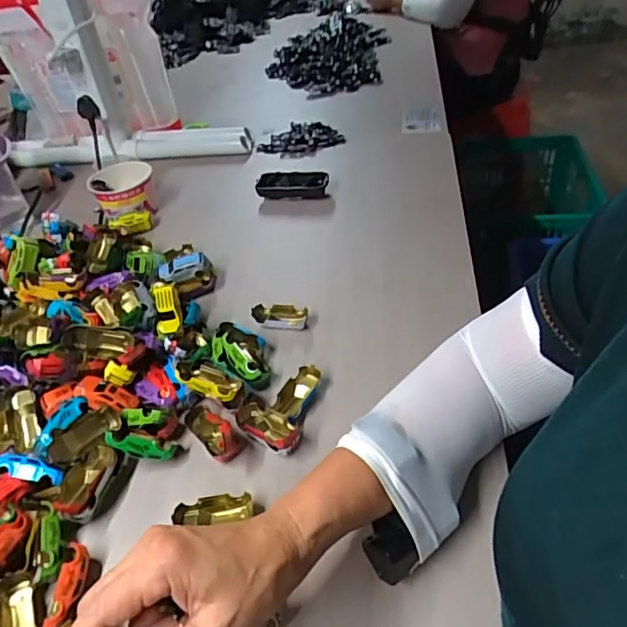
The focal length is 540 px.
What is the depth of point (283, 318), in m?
0.60
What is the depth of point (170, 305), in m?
0.58
